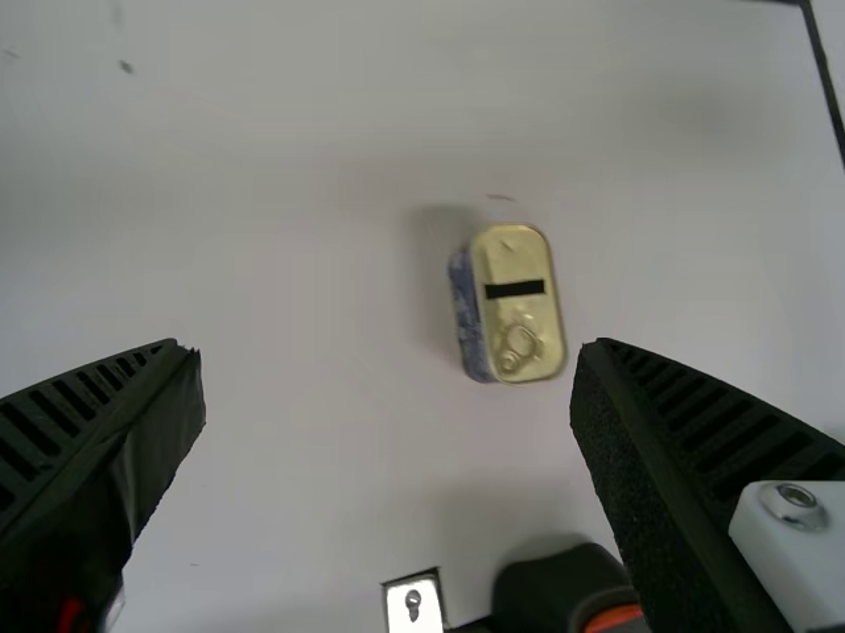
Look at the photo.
object length the tin at pixel column 503, row 271	9.5 cm.
the tin at pixel column 503, row 271 physical width	6.6 cm.
